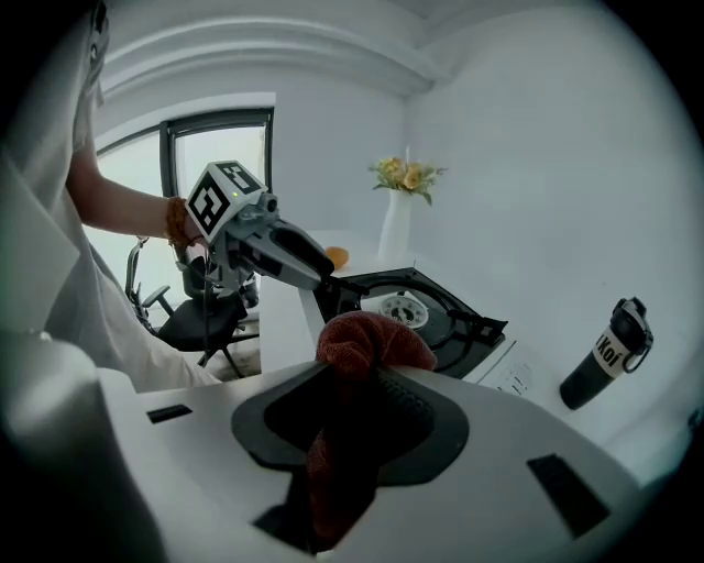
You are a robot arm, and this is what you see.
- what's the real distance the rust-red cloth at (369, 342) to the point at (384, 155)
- about 156 cm
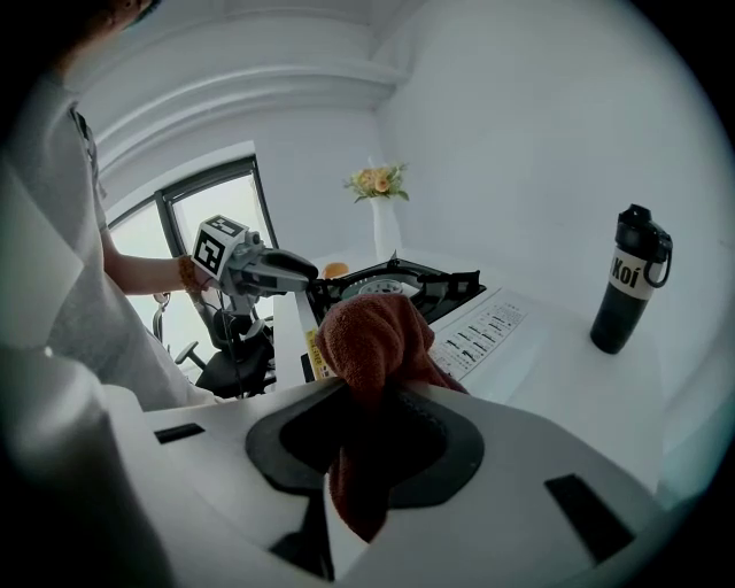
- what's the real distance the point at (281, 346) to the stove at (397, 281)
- about 25 cm
